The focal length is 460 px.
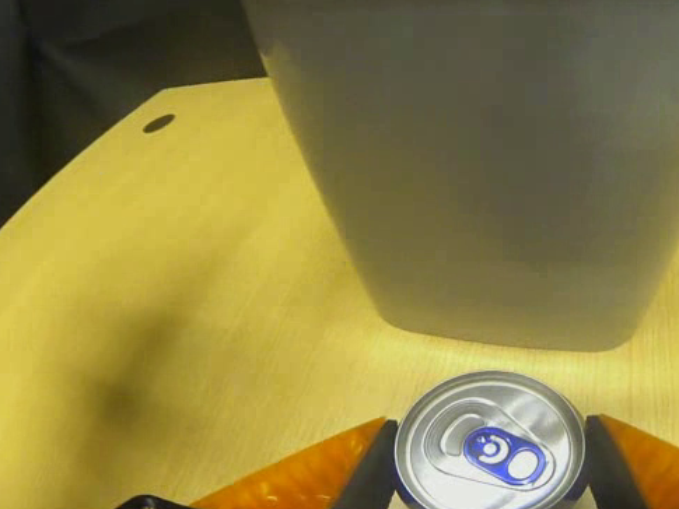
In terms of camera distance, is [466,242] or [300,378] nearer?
[466,242]

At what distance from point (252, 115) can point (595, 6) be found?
0.499 metres

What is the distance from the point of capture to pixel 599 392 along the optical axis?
0.199m

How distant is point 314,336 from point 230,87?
1.677ft

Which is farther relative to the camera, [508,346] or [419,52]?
[508,346]

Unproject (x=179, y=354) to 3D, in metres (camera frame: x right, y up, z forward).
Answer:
(-0.119, -0.078, 0.298)

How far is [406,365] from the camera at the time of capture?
24.7 centimetres

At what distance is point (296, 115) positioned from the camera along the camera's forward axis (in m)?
0.160

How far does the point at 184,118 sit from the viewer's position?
1.939 ft

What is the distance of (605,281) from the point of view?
16.5 centimetres

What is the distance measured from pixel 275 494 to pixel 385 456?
0.043 metres

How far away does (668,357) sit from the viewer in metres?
0.195

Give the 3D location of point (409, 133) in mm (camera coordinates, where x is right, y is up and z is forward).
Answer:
(21, 45, 140)

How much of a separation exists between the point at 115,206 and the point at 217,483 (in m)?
0.365

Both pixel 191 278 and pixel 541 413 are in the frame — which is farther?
pixel 191 278

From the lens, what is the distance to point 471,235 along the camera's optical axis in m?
0.169

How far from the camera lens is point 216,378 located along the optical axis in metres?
0.277
